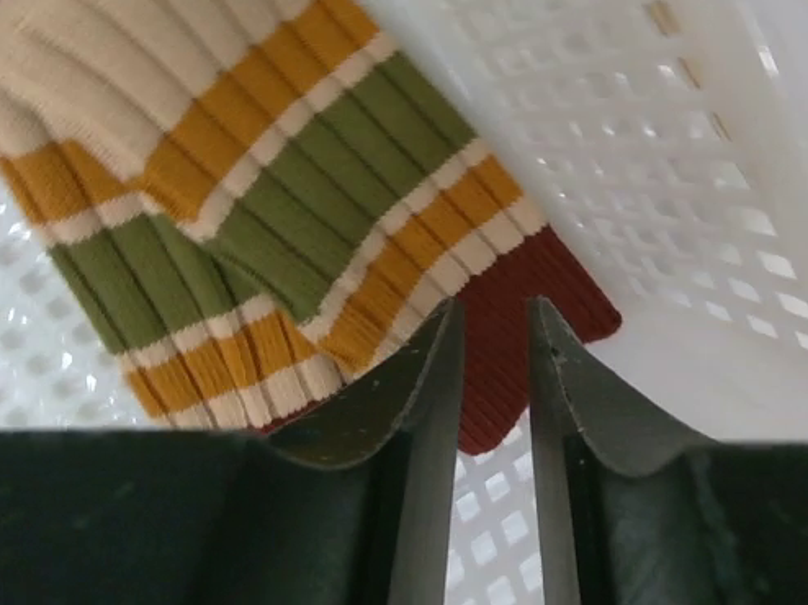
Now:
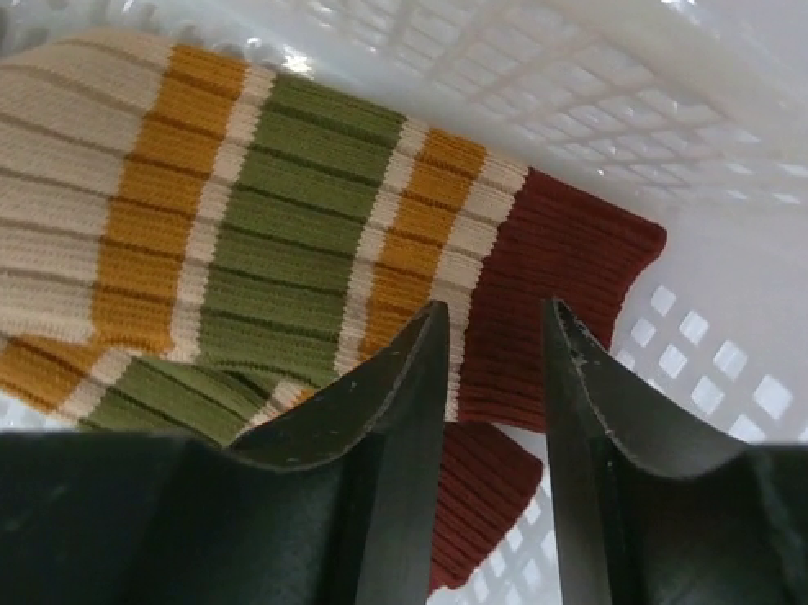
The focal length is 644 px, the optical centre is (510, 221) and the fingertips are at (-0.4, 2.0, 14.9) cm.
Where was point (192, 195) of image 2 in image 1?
[281, 104]
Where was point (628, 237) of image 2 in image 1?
[594, 312]
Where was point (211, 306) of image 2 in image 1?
[247, 203]
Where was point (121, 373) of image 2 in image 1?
[124, 221]
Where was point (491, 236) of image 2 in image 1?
[489, 260]
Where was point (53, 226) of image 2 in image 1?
[168, 69]
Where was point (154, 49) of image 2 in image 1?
out of view
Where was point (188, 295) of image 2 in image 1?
[233, 183]
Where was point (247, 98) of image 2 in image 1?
[366, 54]
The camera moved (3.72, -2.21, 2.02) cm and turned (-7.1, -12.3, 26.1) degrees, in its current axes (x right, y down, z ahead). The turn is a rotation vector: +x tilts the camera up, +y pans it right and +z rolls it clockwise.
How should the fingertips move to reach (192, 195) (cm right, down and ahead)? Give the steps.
Same point in image 1: (281, 104)
Lens distortion: small
Corrected for the turn = (281, 104) rotated by (7.1, 12.3, -26.1) degrees = (377, 111)
Shift in x = 377 - 192 = 185 px
Pixels from centre = 377 - 510 = -133 px
Depth = (focal length · move right - pixels from centre · move ahead) / shift = (644 · 3.72 - (-133) · 2.02) / 185 = (2395.68 - (-268.66)) / 185 = 2664.34 / 185 = 14.4 cm
Right of the camera = (x - centre x) · depth / focal length = (192 - 510) · 14.4 / 644 = -7.1 cm
Down from the camera = (y - centre y) · depth / focal length = (195 - 221) · 14.4 / 644 = -0.6 cm
From the fingertips = (right, down, depth) - fingertips = (-7.1, -0.6, 14.4) - (-0.4, 2.0, 14.9) = (-6.7, -2.6, -0.5) cm
Between the fingers? no
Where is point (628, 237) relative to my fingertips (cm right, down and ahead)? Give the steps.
Same point in image 1: (594, 312)
Lens distortion: small
Corrected for the turn = (594, 312) rotated by (7.1, 12.3, -26.1) degrees = (751, 156)
Shift in x = 751 - 628 = 123 px
Pixels from centre = 751 - 510 = 241 px
Depth = (focal length · move right - pixels from centre · move ahead) / shift = (644 · 3.72 - 241 · 2.02) / 123 = (2395.68 - 486.82) / 123 = 1908.86 / 123 = 15.5 cm
Right of the camera = (x - centre x) · depth / focal length = (628 - 510) · 15.5 / 644 = 2.8 cm
Down from the camera = (y - centre y) · depth / focal length = (237 - 221) · 15.5 / 644 = 0.4 cm
From the fingertips = (right, down, depth) - fingertips = (2.8, 0.4, 15.5) - (-0.4, 2.0, 14.9) = (3.2, -1.6, 0.6) cm
Between the fingers? no
